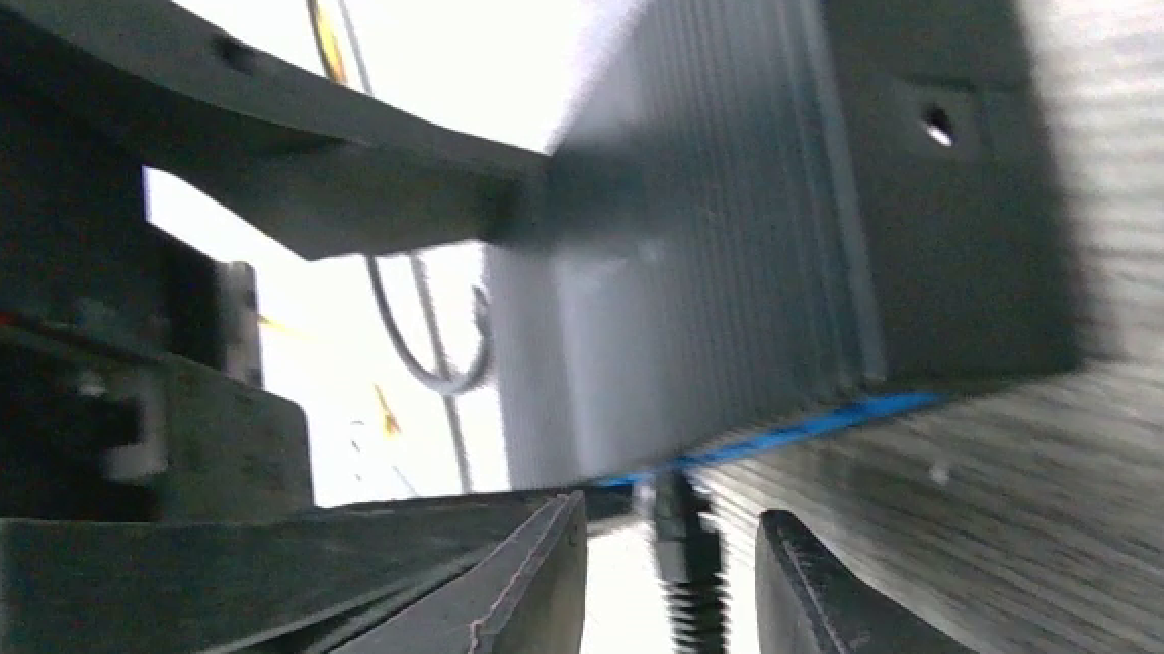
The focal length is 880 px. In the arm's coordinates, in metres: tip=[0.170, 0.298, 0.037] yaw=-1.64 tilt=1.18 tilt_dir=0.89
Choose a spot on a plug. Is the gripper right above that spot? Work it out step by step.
Plug: at (689, 563)
Where the gripper would land: (661, 527)
Offset right in the image ≈ 0.003 m
Offset up in the image ≈ -0.006 m
Image right, in the arm's axes = (cos(yaw), sin(yaw)) = (cos(-1.64), sin(-1.64)) = (-0.069, -0.998)
Image up, in the arm's axes = (-sin(yaw), cos(yaw)) = (0.998, -0.069)
Move = offset right * image right + offset up * image up = 0.003 * (-0.069, -0.998) + (-0.006) * (0.998, -0.069) = (-0.006, -0.003) m
New position = tip + move = (0.170, 0.298) + (-0.006, -0.003) = (0.164, 0.295) m
Length of the move = sqrt((-0.006)^2 + (-0.003)^2) = 0.007 m
Lined up (within 0.02 m)? 0.007 < 0.02, so yes
